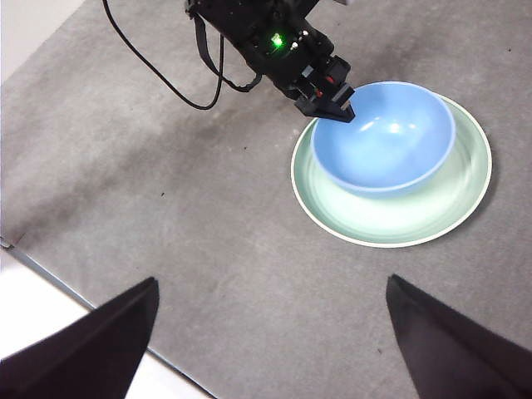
Query: Which direction and how far sideways to align the fingertips with the plate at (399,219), in centimeters?
Result: The off-center distance of the plate from the gripper centerline is 12.8 cm to the right.
Query: Fingertips to the bowl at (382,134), what's the distance, in centimeters?
Result: The bowl sits 34.9 cm from the gripper's fingertips.
Query: How far does the camera sit from the plate, in centimeters?
Result: The range from the camera to the plate is 38.0 cm.
